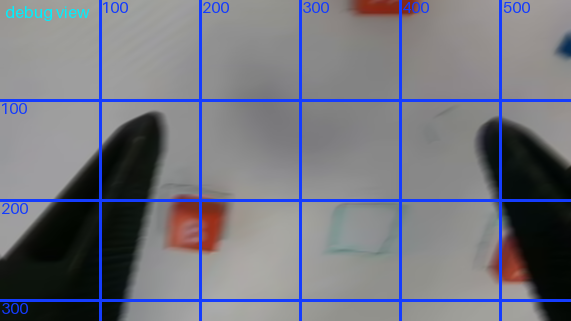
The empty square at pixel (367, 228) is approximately 4.3 centimeters in width.
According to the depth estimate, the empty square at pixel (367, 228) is 28.3 centimeters from the camera.
